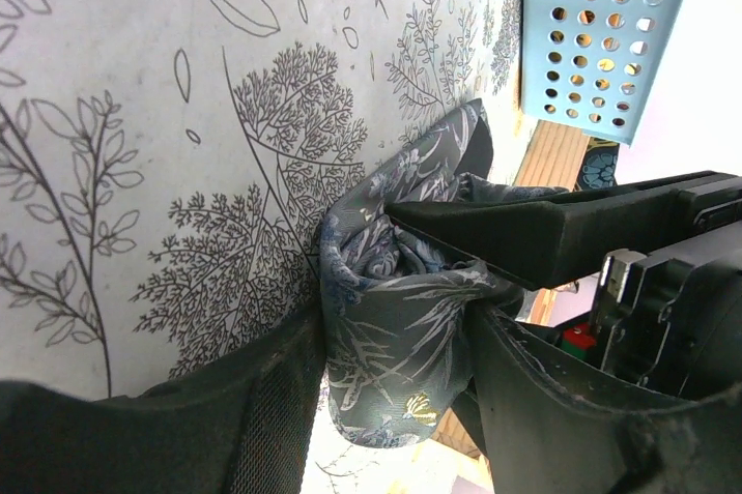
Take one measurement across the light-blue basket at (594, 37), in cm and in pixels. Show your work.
Physical span ~ 8.1 cm
Edge pixels: (521, 70), (656, 70)
Span in the image = 656 - 521 = 135 px
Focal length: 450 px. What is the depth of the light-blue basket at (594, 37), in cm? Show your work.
Distance = focal length * physical span / span in the image = 450 * 8.1 / 135 = 27.0 cm
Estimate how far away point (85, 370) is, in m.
0.080
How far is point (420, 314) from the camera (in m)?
0.125
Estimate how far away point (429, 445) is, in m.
0.392
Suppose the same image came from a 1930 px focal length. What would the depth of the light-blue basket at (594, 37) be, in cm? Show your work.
Distance = focal length * physical span / span in the image = 1930 * 8.1 / 135 = 115.8 cm
